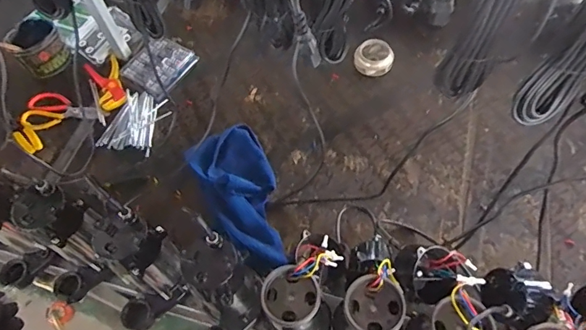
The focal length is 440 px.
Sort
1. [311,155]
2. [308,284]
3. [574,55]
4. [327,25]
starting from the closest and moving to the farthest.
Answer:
[574,55] → [327,25] → [308,284] → [311,155]

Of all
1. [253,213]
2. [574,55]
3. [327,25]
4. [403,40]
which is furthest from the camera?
[403,40]

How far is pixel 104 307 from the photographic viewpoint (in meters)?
1.611

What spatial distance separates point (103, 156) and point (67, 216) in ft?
1.047

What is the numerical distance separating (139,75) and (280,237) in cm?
57.8

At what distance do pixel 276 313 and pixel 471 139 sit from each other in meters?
0.618

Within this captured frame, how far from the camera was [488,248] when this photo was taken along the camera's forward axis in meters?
0.869

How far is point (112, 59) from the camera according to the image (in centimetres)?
113.4

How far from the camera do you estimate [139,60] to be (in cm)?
113.2

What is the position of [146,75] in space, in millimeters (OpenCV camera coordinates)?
(-379, -231, 1127)

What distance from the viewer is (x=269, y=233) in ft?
2.942

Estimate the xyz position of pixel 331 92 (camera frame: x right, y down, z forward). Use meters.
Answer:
(0.097, -0.183, 1.097)

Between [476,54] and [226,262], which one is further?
[226,262]

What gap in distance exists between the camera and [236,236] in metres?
0.870

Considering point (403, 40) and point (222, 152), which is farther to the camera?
point (403, 40)

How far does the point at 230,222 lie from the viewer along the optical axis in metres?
0.879

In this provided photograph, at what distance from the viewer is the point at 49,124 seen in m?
1.072

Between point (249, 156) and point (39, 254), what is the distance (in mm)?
469

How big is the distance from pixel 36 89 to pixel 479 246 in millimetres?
1151

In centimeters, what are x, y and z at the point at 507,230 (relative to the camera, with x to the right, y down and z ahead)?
(43.3, 13.2, 88.0)

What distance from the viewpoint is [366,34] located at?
111.9 centimetres

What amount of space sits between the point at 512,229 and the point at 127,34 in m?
1.068

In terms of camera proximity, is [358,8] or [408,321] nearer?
[408,321]
